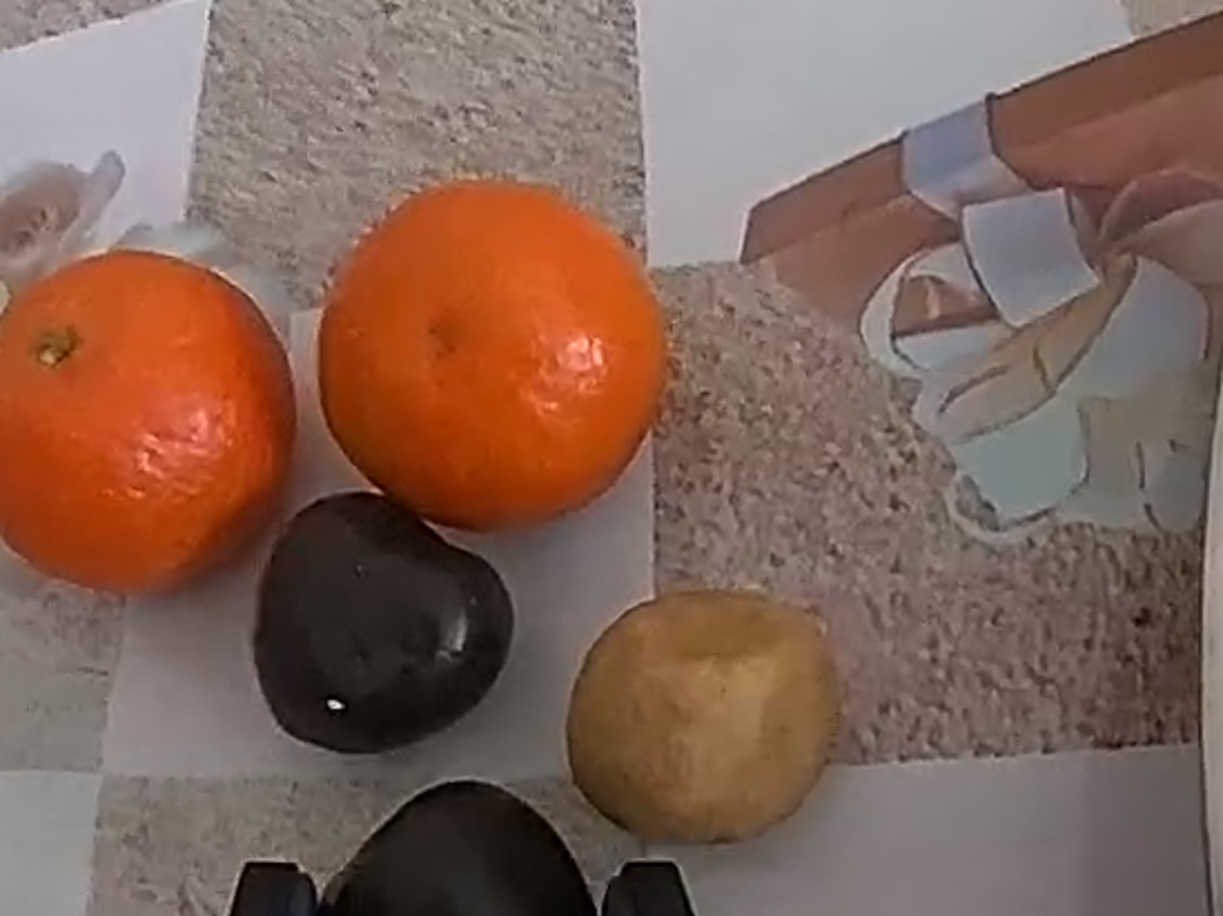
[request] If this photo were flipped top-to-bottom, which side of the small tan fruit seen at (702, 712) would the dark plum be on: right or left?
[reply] Left
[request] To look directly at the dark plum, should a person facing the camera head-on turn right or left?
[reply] Right
